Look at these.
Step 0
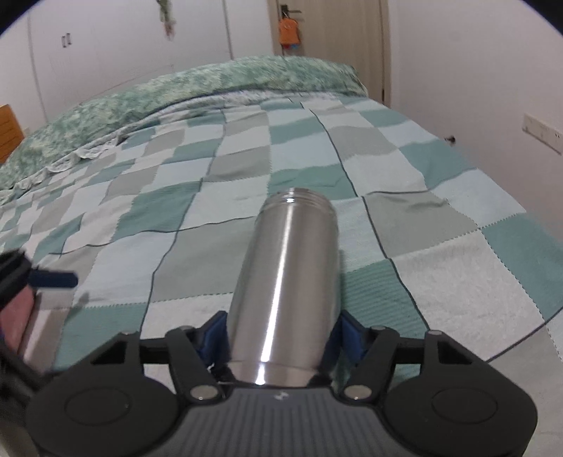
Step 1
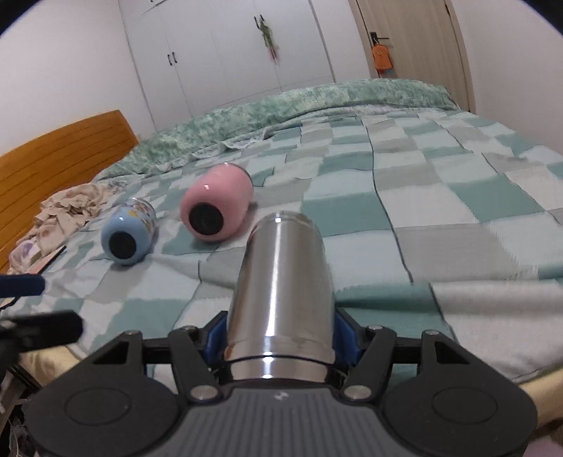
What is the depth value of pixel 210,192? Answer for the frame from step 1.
About 30.2 cm.
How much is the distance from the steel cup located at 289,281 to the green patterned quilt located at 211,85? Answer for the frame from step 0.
About 79.1 cm.
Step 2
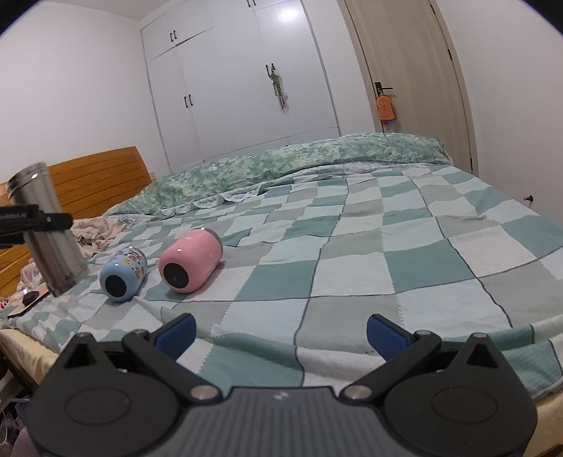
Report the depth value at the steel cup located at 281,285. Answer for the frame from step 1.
About 12.1 cm.
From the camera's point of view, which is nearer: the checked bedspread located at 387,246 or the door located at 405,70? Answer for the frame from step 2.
The checked bedspread.
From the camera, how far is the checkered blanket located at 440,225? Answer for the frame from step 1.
About 22.9 cm.
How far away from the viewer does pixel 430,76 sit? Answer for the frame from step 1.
About 154.7 cm.
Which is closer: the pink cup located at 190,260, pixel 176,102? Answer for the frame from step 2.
The pink cup located at 190,260.
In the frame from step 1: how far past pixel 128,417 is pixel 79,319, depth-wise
About 6.9 cm.
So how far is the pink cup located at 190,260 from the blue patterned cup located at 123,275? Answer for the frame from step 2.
About 15.6 cm.
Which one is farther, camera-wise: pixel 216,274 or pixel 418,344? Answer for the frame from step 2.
Pixel 216,274.
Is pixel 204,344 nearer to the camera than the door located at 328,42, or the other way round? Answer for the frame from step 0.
Pixel 204,344.
